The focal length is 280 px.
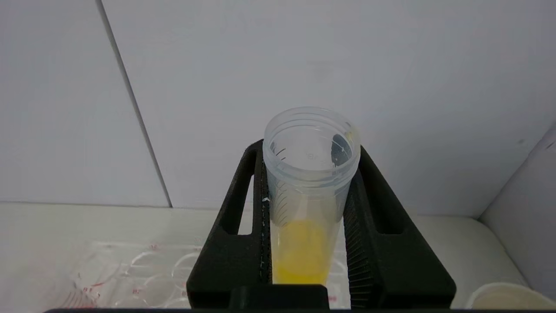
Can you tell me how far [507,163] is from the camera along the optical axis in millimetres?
304

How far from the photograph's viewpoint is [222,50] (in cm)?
22.8

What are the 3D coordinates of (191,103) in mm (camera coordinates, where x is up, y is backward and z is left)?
(52, -260, 81)

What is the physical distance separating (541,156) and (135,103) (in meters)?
0.401

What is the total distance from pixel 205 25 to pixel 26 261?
31.7 cm

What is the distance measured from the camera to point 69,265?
11.85 inches

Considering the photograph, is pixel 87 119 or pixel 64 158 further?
pixel 64 158

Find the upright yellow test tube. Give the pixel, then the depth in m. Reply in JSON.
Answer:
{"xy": [306, 204], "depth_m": 0.098}

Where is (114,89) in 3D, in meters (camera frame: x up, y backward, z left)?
(0.064, -0.252, 0.149)

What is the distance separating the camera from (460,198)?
0.340 metres

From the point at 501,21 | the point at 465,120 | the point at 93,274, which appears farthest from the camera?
the point at 93,274

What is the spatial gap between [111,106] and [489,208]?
0.444m

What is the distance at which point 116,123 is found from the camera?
27.7cm

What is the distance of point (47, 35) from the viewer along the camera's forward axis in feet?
0.731

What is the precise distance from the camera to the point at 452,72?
0.238 metres

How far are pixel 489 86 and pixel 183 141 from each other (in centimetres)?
29.0

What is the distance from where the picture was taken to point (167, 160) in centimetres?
30.6

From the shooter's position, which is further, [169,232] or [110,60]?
[169,232]
